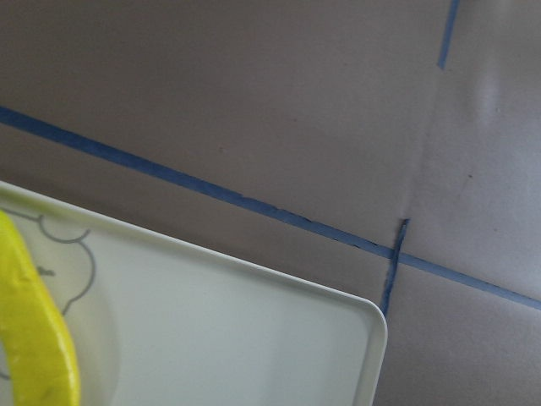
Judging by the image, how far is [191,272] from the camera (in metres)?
0.291

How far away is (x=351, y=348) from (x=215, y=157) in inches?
8.02

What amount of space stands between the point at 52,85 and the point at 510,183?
1.560ft

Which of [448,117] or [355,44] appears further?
[448,117]

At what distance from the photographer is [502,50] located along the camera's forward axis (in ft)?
1.530

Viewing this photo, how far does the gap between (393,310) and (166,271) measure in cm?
21.9

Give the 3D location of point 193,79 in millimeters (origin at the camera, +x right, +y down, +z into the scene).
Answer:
(-59, -96, 301)

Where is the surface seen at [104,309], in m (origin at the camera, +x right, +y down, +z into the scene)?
(-0.112, 0.070, 0.265)

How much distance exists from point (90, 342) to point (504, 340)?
430mm

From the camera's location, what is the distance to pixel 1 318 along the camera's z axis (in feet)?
0.705

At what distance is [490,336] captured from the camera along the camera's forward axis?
0.434 meters

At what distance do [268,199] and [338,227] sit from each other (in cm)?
7.3

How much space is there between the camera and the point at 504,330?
1.458 feet

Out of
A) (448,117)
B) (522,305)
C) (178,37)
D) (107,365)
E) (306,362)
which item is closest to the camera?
(107,365)

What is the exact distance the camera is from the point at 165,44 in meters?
0.293

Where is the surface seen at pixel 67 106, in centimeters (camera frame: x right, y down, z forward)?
(-13.6, -6.6, 26.3)

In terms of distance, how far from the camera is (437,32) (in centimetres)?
42.0

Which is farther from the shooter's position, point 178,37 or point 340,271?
point 340,271

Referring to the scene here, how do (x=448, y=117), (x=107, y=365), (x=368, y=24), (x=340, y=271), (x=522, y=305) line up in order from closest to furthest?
1. (x=107, y=365)
2. (x=340, y=271)
3. (x=368, y=24)
4. (x=448, y=117)
5. (x=522, y=305)

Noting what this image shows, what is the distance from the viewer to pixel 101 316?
0.866 feet

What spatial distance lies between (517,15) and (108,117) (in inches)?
19.66

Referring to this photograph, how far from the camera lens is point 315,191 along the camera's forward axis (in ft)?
1.128

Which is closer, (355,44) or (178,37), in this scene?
(178,37)
